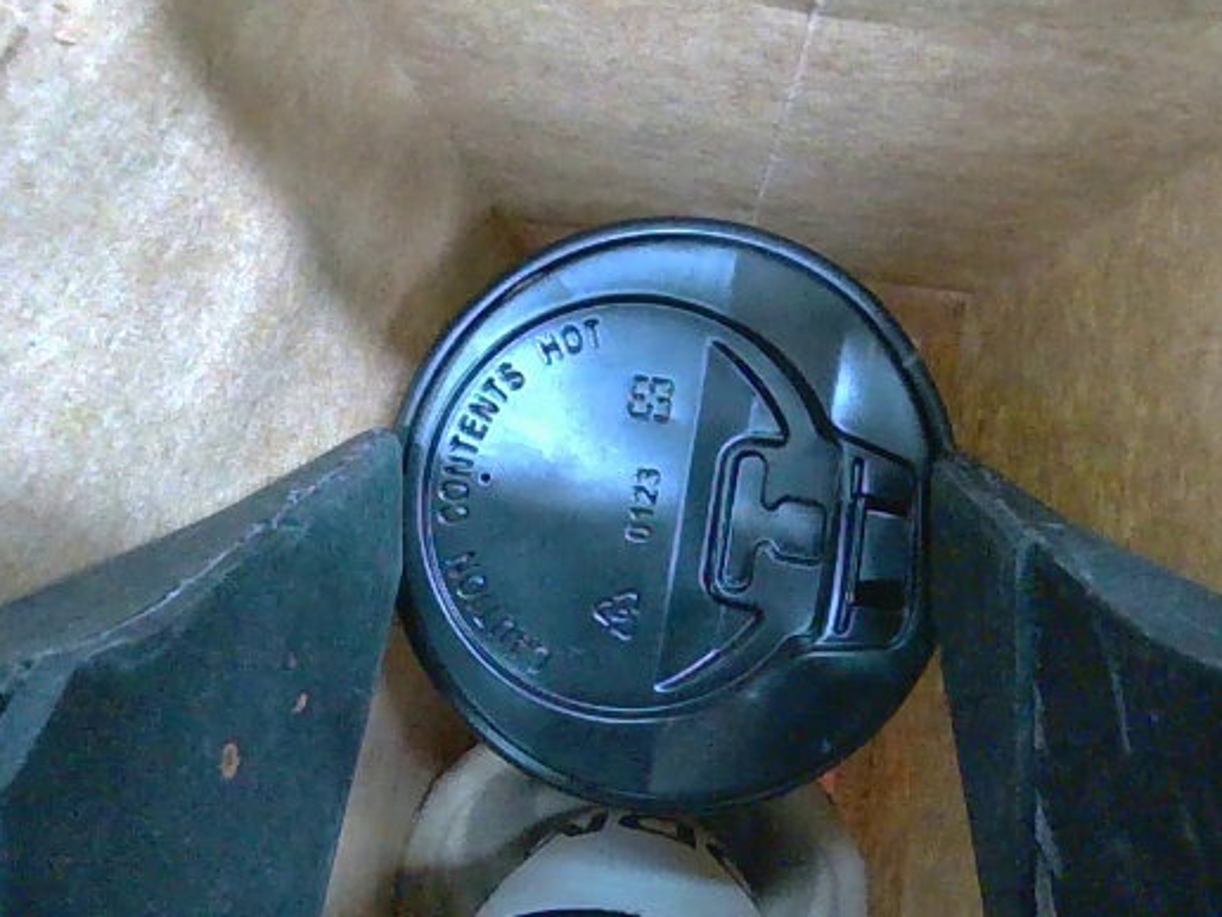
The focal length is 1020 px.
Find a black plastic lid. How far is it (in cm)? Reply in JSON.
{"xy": [680, 430], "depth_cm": 14.7}
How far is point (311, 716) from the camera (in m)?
0.114
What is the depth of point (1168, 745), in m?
0.069
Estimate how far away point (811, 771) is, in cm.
14.1
